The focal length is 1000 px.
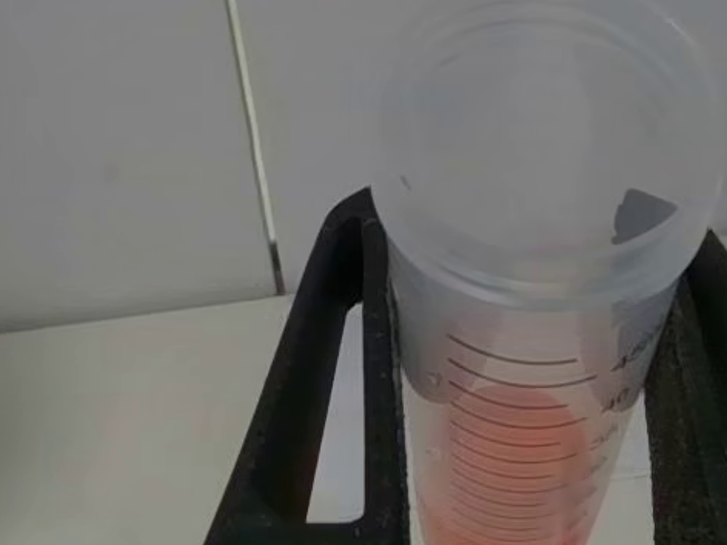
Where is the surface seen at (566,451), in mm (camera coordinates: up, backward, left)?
(-22, -119, -25)

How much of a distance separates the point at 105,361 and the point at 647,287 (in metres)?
0.338

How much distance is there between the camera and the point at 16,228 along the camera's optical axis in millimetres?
391

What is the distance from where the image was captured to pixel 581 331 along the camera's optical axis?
98 mm

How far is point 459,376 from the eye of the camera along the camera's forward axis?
11.0 centimetres

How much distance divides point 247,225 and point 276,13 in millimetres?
94

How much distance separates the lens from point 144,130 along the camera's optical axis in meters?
0.369

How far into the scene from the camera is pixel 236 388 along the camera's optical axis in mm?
389

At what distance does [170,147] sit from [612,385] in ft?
0.955

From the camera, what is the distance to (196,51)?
1.153 feet

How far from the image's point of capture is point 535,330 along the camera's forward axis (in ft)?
0.323

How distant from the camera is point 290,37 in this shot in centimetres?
35.2

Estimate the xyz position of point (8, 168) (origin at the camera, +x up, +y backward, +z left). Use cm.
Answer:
(3.8, -37.3, 13.0)

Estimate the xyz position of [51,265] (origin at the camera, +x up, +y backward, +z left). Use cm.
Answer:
(0.3, -40.4, 12.3)

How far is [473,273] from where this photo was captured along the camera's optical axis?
0.095m

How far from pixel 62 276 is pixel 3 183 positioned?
0.048 m
